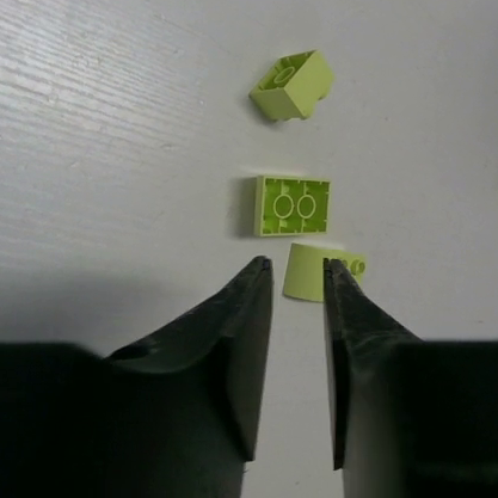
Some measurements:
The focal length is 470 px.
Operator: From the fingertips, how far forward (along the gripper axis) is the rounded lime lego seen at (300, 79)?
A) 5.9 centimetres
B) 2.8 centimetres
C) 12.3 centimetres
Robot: C
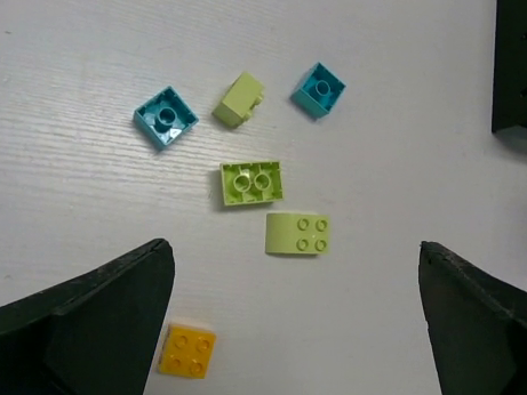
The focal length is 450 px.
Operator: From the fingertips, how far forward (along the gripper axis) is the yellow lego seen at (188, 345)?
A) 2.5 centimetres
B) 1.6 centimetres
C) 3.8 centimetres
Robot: C
